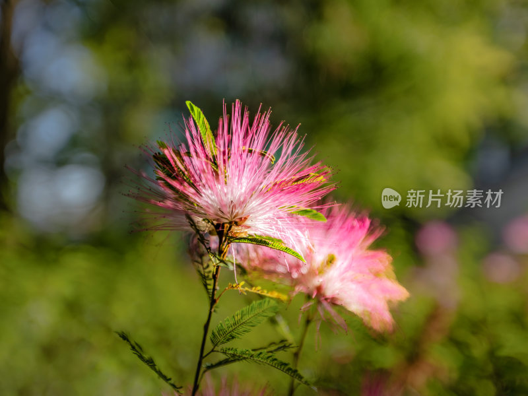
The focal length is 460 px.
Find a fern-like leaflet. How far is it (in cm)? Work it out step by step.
Pixel: (264, 360)
Opposite edges: (222, 348), (316, 389)
Size in pixels = sqrt((316 - 222)**2 + (389 - 348)**2) = 103 px
Real size ~ 3.0 cm
Distance from the camera = focal length * real size / size in pixels = 460 * 3.0 / 103 = 13.4 cm
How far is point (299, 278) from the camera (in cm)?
15.9
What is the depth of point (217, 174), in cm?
14.3
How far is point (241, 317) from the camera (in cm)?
14.4
